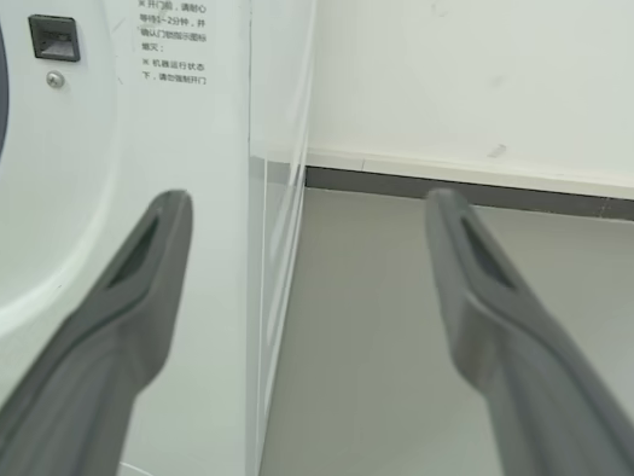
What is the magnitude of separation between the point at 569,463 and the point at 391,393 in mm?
667

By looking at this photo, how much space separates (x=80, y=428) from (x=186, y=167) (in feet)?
0.776

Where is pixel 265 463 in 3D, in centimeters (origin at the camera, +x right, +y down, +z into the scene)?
(-5.5, 23.2, 63.9)

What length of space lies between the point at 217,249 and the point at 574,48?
2.298ft

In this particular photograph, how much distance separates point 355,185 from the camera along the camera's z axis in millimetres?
1017

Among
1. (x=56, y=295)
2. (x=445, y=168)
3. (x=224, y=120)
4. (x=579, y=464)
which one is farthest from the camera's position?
(x=445, y=168)

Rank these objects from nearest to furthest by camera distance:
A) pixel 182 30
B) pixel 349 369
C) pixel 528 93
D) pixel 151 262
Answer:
1. pixel 151 262
2. pixel 182 30
3. pixel 349 369
4. pixel 528 93

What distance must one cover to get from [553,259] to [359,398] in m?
0.399

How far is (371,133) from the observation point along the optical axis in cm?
95.1

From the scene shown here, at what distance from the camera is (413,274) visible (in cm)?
87.1

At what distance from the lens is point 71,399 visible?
0.234 ft

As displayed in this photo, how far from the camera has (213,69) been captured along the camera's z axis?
261 mm

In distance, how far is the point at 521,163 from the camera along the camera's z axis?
0.947 m

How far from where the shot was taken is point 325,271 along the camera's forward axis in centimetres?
86.7

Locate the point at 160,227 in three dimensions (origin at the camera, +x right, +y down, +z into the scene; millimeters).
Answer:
(-26, -2, 98)

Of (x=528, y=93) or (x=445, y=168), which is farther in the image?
(x=445, y=168)

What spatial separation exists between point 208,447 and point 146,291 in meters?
0.404

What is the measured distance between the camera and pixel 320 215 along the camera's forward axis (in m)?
0.972

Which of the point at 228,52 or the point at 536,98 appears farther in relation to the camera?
the point at 536,98

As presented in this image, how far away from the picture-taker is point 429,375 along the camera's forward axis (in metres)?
0.737

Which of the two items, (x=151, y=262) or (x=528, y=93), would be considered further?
(x=528, y=93)

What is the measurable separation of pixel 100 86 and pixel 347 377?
0.521m

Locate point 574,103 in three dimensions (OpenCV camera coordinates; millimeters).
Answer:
(381, -200, 872)
